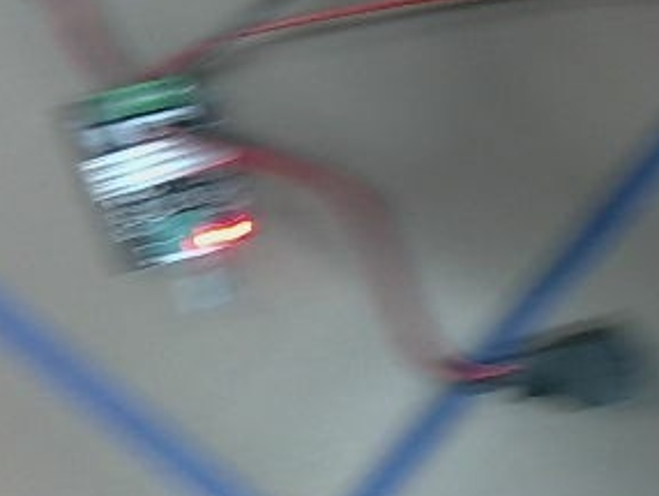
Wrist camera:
Input: Is the spot at pixel (514, 478) out past 63 cm from the camera?
A. No B. Yes
Output: A. No
Input: What's the depth of the spot at pixel (344, 416) in this frame?
A. 58.8 cm B. 31.3 cm
Output: B. 31.3 cm
Input: Can you estimate how far the spot at pixel (480, 192) is from the spot at pixel (344, 416)?
A. 14.6 cm B. 28.0 cm C. 7.6 cm
Output: C. 7.6 cm
Input: What depth does the camera see the spot at pixel (111, 384) at?
A. 262.0 cm B. 130.0 cm C. 32.0 cm D. 64.5 cm
Output: C. 32.0 cm
Input: For the log: distance between the spot at pixel (339, 88) and the spot at pixel (514, 478)?
A. 12.3 cm B. 26.4 cm
Output: A. 12.3 cm
Input: I want to know how far the spot at pixel (35, 448) is from the camera.
A. 57.2 cm B. 32.4 cm
Output: B. 32.4 cm
Input: Measure how far the spot at pixel (35, 448) and the spot at pixel (551, 444) are from each other.
A. 14.9 cm B. 24.6 cm
Output: A. 14.9 cm
